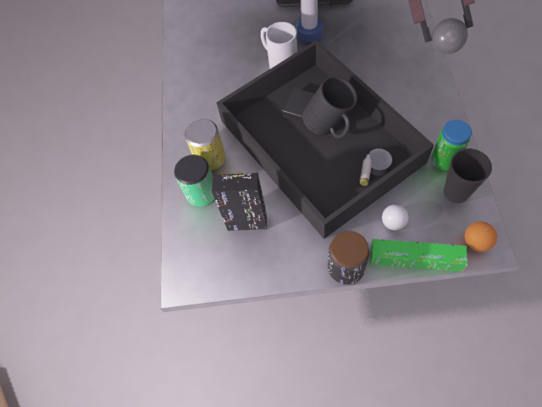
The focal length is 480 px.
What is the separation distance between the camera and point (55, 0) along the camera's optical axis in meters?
2.553

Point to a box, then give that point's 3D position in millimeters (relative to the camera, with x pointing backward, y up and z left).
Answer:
(296,105), at (-1161, 235, -62)

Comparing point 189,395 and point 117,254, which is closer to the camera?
point 189,395

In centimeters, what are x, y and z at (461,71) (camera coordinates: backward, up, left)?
(-211.9, 57.8, -83.8)

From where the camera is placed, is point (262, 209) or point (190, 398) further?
point (190, 398)

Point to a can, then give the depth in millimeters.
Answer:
[195,179], 1000 millimeters

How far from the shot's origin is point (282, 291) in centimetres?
99.1

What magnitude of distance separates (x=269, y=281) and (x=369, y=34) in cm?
72.6

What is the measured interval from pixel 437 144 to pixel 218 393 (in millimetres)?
1086

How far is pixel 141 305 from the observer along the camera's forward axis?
176.3 cm

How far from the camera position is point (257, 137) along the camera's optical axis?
1.163m

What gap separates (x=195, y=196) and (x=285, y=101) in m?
0.351

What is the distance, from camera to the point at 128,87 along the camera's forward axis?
223.8cm

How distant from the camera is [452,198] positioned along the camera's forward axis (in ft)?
3.392

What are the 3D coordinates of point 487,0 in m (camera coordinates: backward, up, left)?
(-2.296, 0.965, -1.029)

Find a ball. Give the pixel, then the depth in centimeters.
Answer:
(395, 217), 98.9 centimeters

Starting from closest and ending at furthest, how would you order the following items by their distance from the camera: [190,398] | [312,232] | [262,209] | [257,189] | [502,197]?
[257,189] → [262,209] → [312,232] → [190,398] → [502,197]

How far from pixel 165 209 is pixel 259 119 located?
0.316 metres

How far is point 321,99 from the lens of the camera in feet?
3.421

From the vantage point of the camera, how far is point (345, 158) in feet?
3.663
